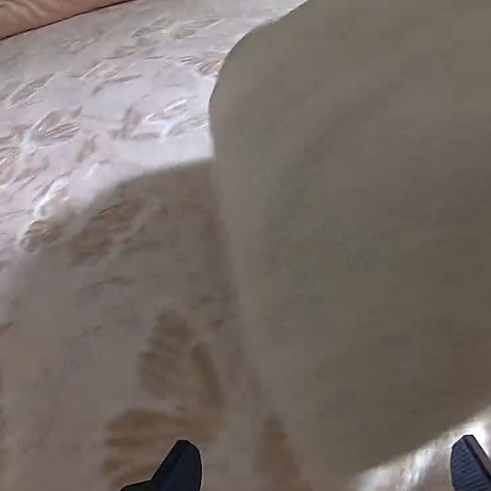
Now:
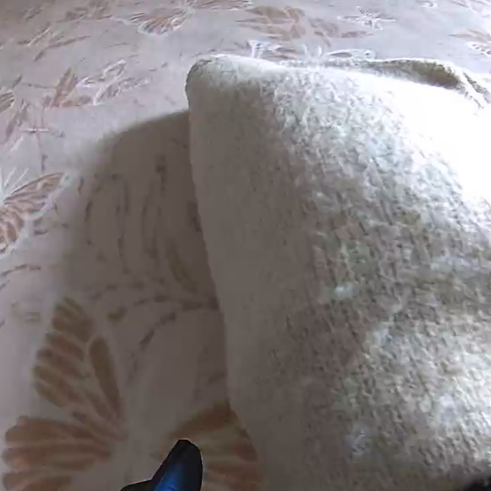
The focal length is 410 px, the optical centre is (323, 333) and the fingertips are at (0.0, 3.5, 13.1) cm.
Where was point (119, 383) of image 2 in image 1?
[220, 381]
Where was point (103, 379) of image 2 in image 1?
[205, 377]
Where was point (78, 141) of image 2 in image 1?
[154, 173]
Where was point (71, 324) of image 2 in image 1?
[172, 329]
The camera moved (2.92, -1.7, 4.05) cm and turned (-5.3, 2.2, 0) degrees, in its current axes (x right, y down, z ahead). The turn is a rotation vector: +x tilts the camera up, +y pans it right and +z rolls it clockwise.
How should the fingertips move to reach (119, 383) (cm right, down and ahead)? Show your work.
In image 1: (220, 381)
Lens distortion: too large to triangulate
Depth by eye ≈ 16.2 cm
Right of the camera ≈ -8.9 cm
Down from the camera ≈ 2.2 cm
From the fingertips = (right, down, depth) - fingertips = (-8.9, 2.2, 16.2) - (0.0, 3.5, 13.1) = (-8.9, -1.3, 3.1) cm
Between the fingers? no
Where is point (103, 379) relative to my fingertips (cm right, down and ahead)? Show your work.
In image 1: (205, 377)
Lens distortion: too large to triangulate
Depth by eye ≈ 16.1 cm
Right of the camera ≈ -9.7 cm
Down from the camera ≈ 2.0 cm
From the fingertips = (right, down, depth) - fingertips = (-9.7, 2.0, 16.1) - (0.0, 3.5, 13.1) = (-9.7, -1.5, 3.0) cm
Between the fingers? no
